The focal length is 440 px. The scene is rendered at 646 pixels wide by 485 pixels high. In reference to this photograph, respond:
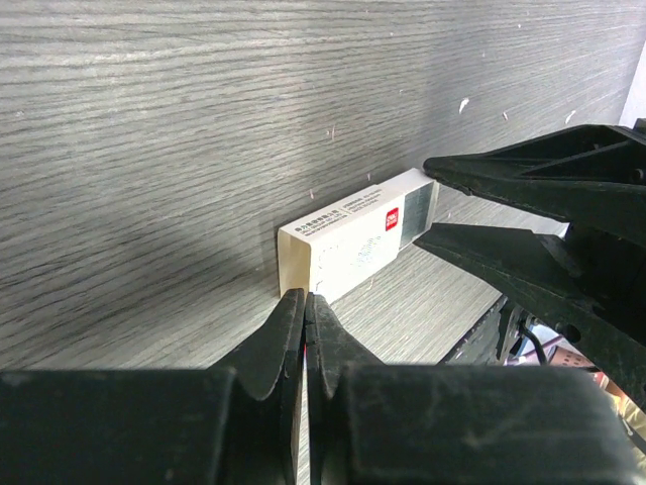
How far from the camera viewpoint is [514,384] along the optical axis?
1.33 inches

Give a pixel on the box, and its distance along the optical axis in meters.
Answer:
(351,237), 0.154 meters

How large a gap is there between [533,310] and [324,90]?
12.1cm

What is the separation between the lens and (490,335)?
0.420 meters

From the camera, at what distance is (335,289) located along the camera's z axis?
156 millimetres

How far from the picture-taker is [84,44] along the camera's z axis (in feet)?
0.284

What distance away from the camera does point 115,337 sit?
113 millimetres

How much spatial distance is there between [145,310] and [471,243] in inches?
5.55

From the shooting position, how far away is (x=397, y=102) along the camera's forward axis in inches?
7.05

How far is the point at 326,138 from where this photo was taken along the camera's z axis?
15.3cm

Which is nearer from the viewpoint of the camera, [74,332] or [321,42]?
[74,332]

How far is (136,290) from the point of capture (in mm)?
114

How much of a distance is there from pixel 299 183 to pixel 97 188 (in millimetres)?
68

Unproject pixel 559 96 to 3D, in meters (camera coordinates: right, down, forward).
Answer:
(0.189, -0.117, 0.353)

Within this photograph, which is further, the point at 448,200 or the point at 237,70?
the point at 448,200

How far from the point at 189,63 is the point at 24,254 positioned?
0.058 meters

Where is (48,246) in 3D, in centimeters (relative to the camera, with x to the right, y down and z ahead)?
(-6.0, 0.1, 9.3)

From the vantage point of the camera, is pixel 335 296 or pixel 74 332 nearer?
pixel 74 332
